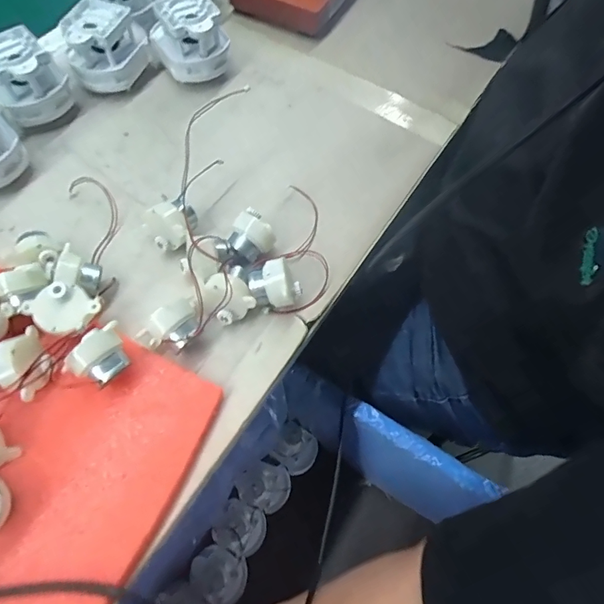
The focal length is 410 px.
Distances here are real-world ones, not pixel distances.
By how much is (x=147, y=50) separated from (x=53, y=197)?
0.507ft

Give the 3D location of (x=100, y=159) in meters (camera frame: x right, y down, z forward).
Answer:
(-0.161, -0.114, 0.327)

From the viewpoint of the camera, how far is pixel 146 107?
14.12 inches

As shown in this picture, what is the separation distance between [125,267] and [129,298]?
0.088 ft

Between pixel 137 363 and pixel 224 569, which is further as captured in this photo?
pixel 224 569

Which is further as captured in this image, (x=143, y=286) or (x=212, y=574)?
(x=212, y=574)

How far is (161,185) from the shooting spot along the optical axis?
31.7 centimetres

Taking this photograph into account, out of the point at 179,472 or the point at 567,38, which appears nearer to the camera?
the point at 179,472

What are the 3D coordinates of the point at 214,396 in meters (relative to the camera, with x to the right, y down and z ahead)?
(-0.053, 0.057, 0.244)

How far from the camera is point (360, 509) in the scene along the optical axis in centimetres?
55.8

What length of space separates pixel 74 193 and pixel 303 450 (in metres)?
0.407

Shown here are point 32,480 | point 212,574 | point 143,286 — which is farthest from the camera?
point 212,574

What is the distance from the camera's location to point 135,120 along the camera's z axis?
35.2 cm

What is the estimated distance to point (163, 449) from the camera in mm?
226

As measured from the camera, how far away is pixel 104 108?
35.1 centimetres

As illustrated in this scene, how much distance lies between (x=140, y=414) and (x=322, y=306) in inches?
5.28

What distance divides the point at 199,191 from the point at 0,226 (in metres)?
0.147

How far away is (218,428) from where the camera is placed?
24.2 centimetres

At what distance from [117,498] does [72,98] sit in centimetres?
31.6

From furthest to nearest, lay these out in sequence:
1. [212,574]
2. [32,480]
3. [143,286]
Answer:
[212,574]
[143,286]
[32,480]

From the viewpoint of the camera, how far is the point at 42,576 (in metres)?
0.189

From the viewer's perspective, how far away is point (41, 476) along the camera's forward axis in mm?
214

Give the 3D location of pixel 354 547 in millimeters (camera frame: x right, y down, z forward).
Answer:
(67, 317, 520)
